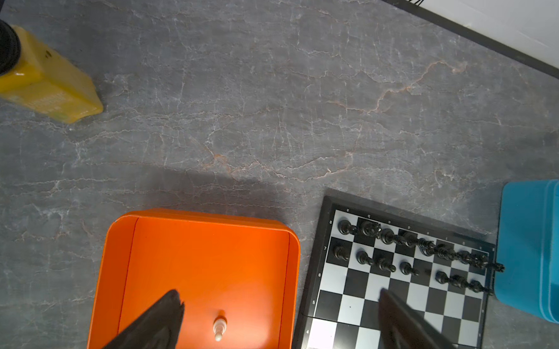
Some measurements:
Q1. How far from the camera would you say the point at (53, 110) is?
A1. 8.1 in

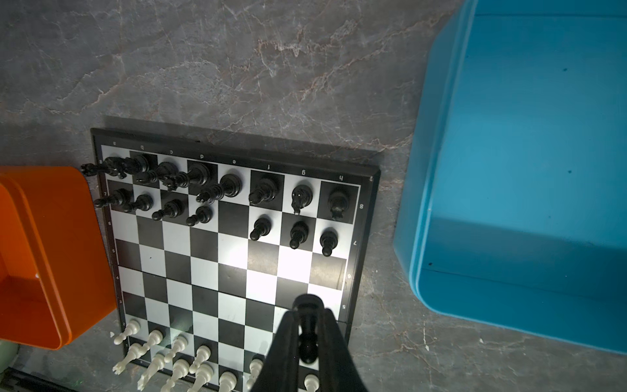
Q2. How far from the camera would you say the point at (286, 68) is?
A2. 7.2 in

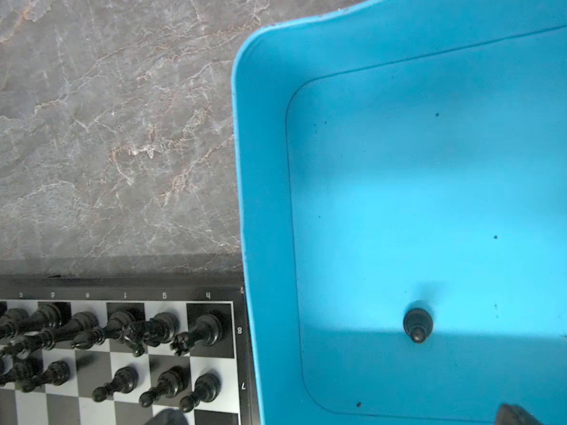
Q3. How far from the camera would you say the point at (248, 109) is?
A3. 6.2 in

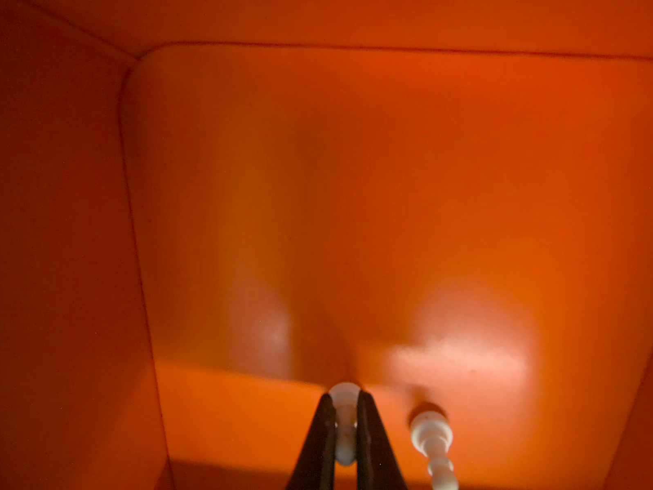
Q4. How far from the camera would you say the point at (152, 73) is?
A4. 3.4 in

